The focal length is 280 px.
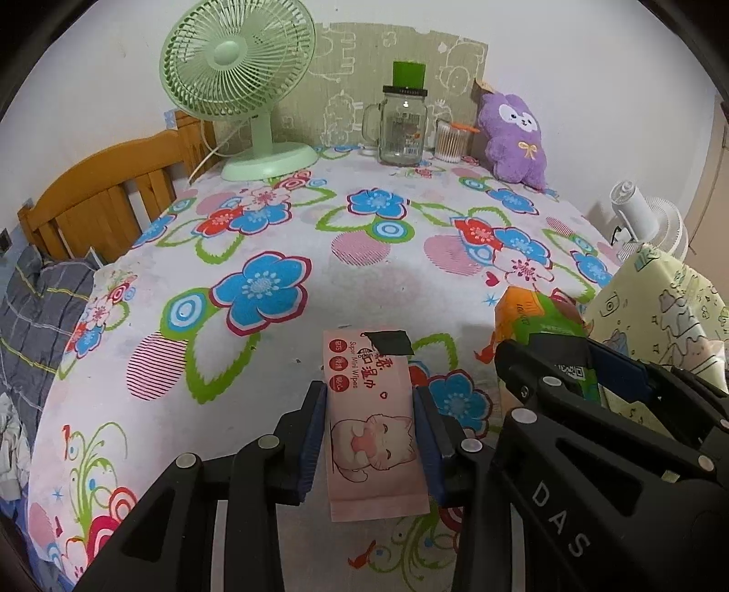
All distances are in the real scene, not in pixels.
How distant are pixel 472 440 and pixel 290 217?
281mm

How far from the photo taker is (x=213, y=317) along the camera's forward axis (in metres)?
0.190

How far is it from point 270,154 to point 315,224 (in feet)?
0.787

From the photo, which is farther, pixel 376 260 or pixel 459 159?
pixel 459 159

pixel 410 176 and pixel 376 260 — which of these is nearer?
pixel 376 260

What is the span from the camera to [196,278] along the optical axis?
0.716 feet

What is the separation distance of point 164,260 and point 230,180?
0.215m

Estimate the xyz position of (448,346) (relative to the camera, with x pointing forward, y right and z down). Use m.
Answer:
(0.181, 0.053, 0.018)

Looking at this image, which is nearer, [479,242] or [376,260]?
[376,260]

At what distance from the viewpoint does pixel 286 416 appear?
0.305 ft

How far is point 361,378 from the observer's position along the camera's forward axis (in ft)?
0.407

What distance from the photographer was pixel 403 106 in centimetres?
33.9

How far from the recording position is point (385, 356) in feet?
0.434

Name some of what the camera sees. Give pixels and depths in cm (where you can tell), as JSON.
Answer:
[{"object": "flower-printed tablecloth", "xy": [282, 255], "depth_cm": 24.0}, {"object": "cotton-swab container", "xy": [450, 144], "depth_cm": 43.7}, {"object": "glass mason jar", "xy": [404, 129]}, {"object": "green desk fan", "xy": [238, 87]}, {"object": "purple plush toy", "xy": [515, 140], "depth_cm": 38.0}]

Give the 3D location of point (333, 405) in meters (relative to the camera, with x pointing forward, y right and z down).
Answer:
(0.115, -0.015, 0.037)

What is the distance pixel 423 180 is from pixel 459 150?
0.167 metres

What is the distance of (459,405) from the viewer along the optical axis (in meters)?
0.153

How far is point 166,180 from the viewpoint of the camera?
0.467 meters
